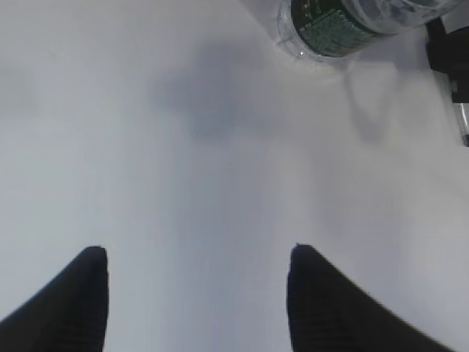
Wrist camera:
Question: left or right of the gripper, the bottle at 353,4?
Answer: right

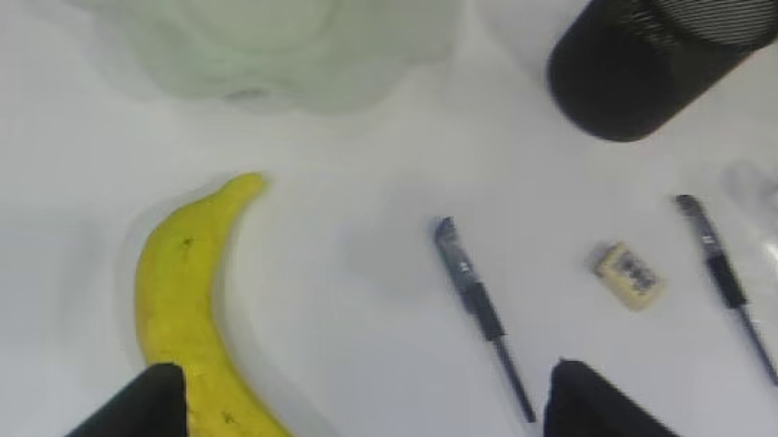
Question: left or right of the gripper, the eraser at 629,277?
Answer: right

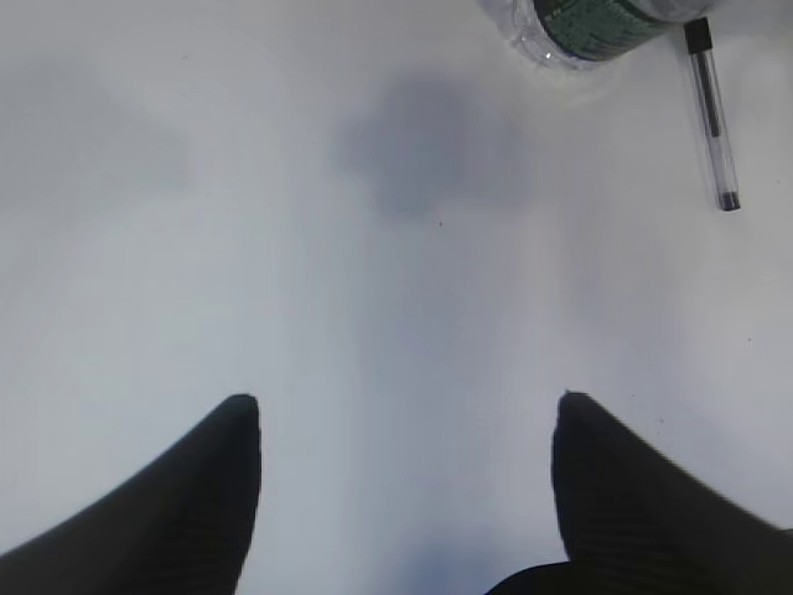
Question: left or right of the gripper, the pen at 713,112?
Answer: right

